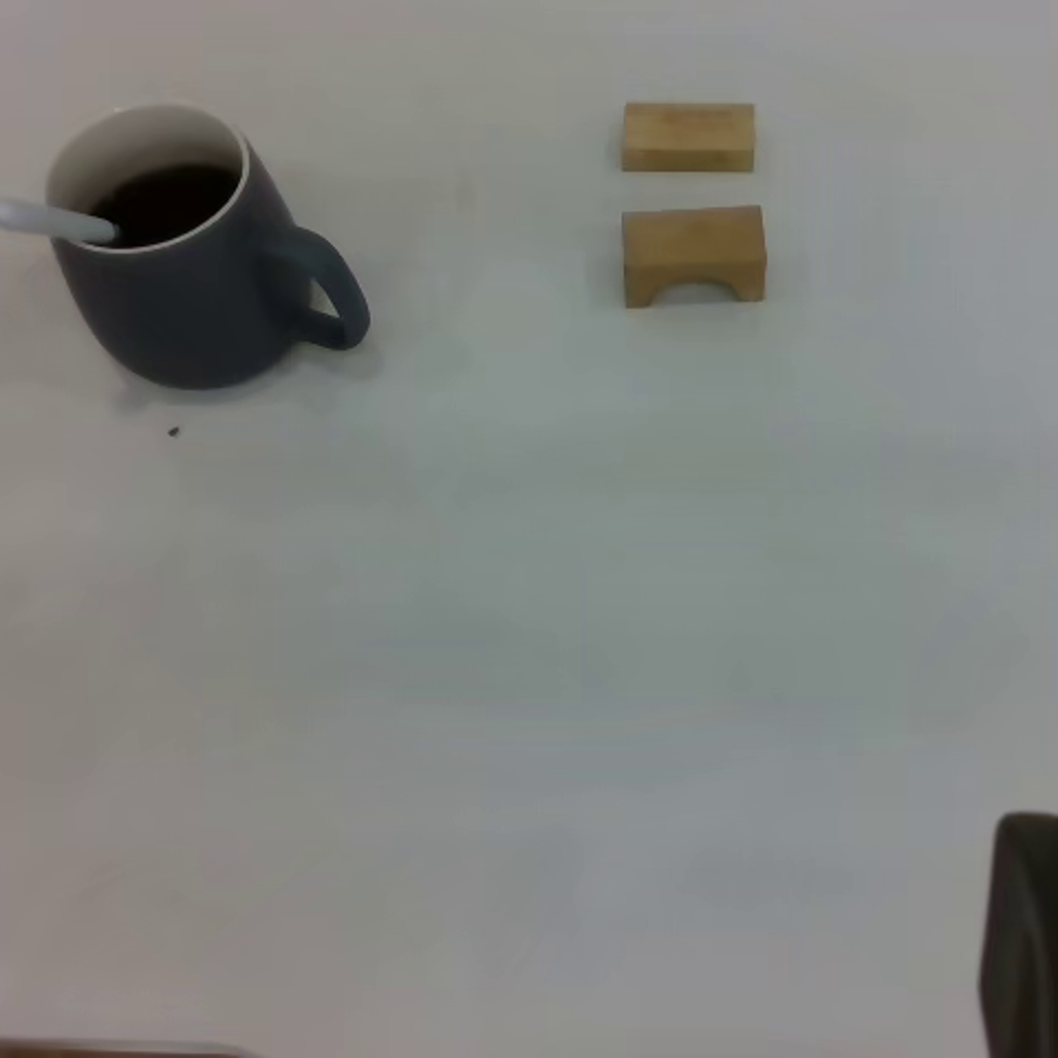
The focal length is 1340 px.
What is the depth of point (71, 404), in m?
0.569
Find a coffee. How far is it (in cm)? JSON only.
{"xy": [164, 203], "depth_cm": 54.7}
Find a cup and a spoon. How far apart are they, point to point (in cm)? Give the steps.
Cup: at (197, 309), depth ≈ 53.0 cm
Spoon: at (12, 214), depth ≈ 47.9 cm
Offset across the image ≈ 5.5 cm
Depth offset = 53.0 - 47.9 = 5.1 cm
Total distance = √(offset across the image² + depth offset²) = √(5.5² + 5.1²) = 7.5 cm
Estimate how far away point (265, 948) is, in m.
0.457
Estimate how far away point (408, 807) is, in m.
0.479
